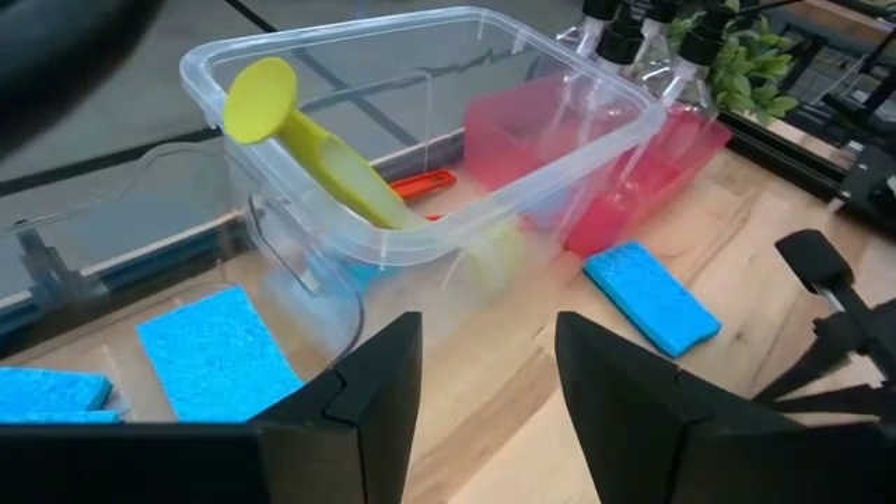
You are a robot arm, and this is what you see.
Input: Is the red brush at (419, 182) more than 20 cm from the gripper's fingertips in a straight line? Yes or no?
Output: Yes
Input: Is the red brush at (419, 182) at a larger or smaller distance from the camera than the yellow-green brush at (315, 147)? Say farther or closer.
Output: Farther
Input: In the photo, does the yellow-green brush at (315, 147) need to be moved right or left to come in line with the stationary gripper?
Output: Right
